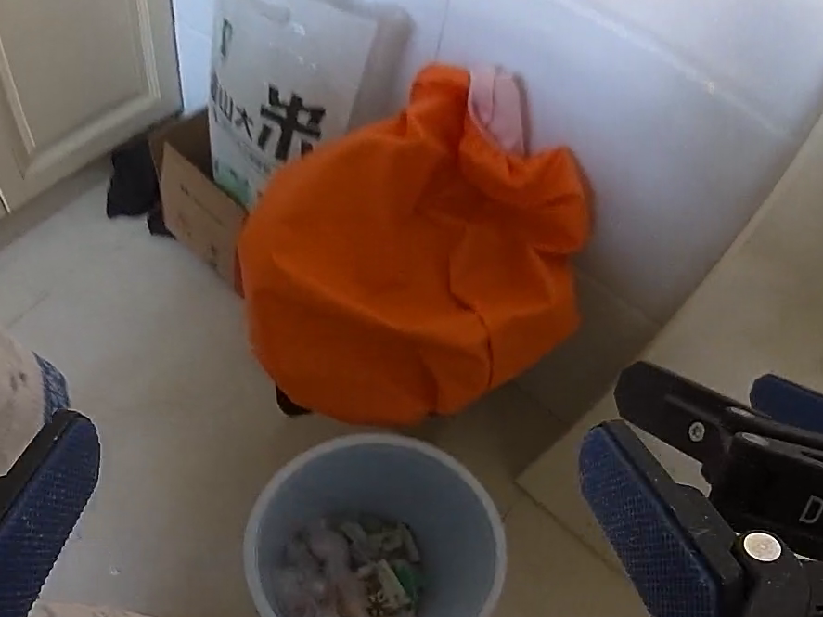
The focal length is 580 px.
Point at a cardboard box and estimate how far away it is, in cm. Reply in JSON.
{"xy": [195, 210], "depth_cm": 88.8}
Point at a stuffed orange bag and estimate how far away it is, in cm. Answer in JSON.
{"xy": [408, 275], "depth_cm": 57.1}
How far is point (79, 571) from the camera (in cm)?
66.2
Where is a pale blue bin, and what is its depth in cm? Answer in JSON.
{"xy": [269, 511], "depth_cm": 51.3}
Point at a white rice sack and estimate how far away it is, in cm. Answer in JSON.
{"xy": [278, 89], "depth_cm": 66.1}
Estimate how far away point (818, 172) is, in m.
0.285
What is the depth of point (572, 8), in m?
0.476
